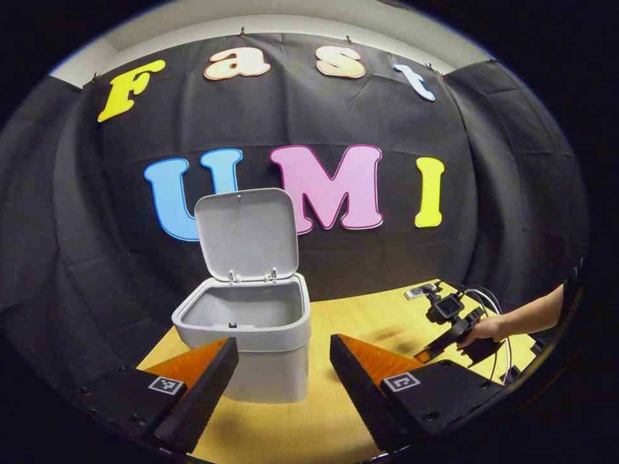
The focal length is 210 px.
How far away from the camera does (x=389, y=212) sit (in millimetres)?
680

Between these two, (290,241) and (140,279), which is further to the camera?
(140,279)

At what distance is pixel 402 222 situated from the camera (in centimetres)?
70.0

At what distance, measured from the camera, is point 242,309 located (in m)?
0.43

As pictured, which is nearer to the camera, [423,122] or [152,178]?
[152,178]

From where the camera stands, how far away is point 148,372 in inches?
2.24

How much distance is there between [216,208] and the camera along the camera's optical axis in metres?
0.35

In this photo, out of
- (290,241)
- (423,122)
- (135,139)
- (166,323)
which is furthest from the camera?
(166,323)

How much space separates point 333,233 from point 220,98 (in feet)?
2.06

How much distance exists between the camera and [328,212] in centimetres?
64.7

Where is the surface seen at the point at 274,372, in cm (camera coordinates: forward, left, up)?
(24.6, 4.6, -24.9)

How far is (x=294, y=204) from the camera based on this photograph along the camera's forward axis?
622 mm

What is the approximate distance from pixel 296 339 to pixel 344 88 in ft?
2.56

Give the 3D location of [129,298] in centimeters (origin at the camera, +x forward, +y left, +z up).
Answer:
(61.5, 79.7, -34.1)

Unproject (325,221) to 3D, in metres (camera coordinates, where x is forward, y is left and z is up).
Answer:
(0.655, -0.051, 0.039)

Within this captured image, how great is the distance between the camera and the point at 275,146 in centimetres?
56.0

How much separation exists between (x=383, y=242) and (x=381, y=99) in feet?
1.95

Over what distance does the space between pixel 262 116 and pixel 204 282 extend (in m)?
0.55

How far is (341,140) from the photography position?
581mm

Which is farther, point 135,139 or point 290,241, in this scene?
point 135,139

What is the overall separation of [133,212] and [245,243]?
53.2 centimetres

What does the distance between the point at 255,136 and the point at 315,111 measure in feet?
0.69

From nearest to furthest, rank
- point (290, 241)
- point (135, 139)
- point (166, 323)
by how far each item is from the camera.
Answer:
point (290, 241) < point (135, 139) < point (166, 323)
